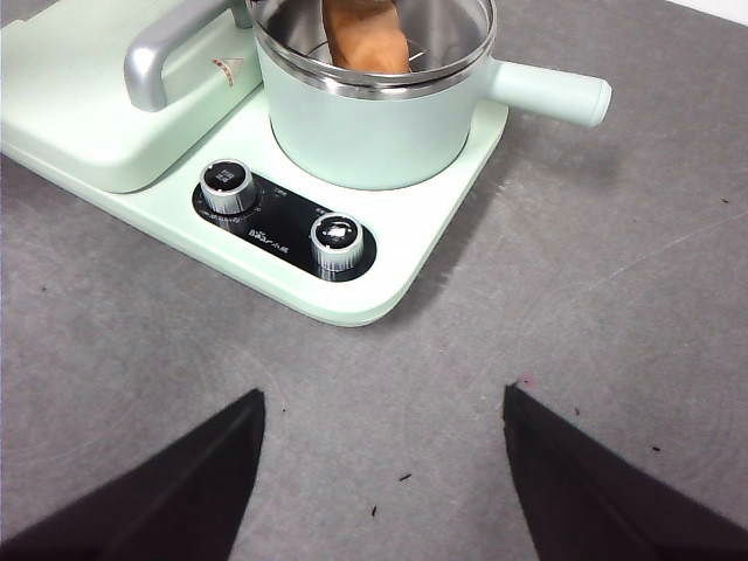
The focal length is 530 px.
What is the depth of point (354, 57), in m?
0.33
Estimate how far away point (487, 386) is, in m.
0.36
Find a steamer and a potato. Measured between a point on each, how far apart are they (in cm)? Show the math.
Steamer: pixel (374, 123), depth ≈ 32.0 cm
Potato: pixel (364, 36), depth ≈ 33.4 cm
Difference in the image plane ≈ 5.9 cm
Depth difference = 33.4 - 32.0 = 1.4 cm
Total distance = sqrt(difference in the image plane^2 + depth difference^2) = sqrt(5.9^2 + 1.4^2) = 6.1 cm
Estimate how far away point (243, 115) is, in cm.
40.2
